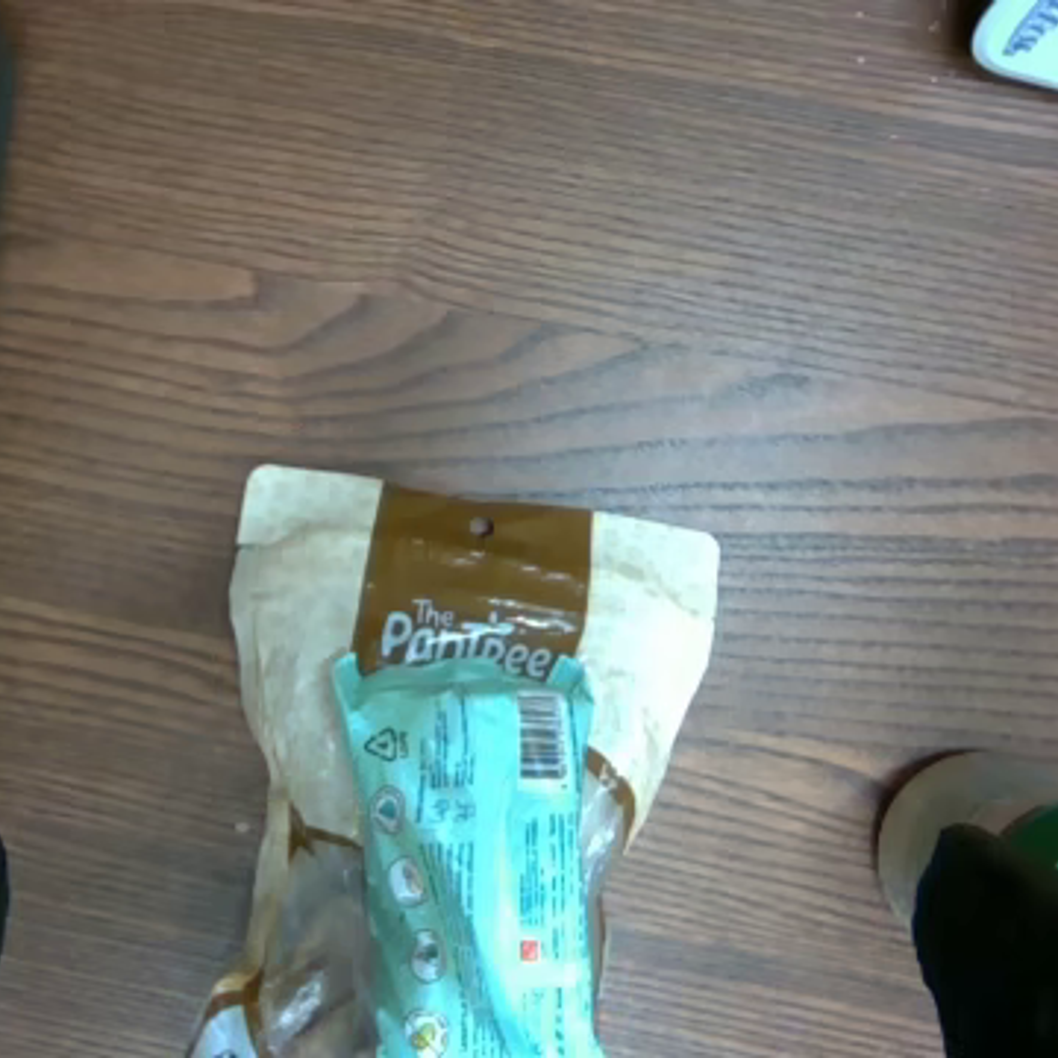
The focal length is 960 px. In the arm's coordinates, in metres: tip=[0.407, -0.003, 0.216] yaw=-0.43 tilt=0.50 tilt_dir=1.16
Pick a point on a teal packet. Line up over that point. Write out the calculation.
Teal packet: pixel (468, 736)
Going straight down, the gripper lands at: (450, 673)
Gap right in the picture ≈ 0.005 m
Gap up in the picture ≈ -0.016 m
Picture right, in the arm's axes = (cos(yaw), sin(yaw)) = (cos(-0.43), sin(-0.43)) = (0.909, -0.417)
Picture up, in the arm's axes = (-sin(yaw), cos(yaw)) = (0.417, 0.909)
Move = gap right × picture right + gap up × picture up = 0.005 × (0.909, -0.417) + (-0.016) × (0.417, 0.909) = (-0.002, -0.017) m
Target = tip + move = (0.407, -0.003) + (-0.002, -0.017) = (0.405, -0.020) m
Length of the move = √((-0.002)² + (-0.017)²) = 0.017 m
Lined up already (within 0.02 m)? 0.017 < 0.02, so yes
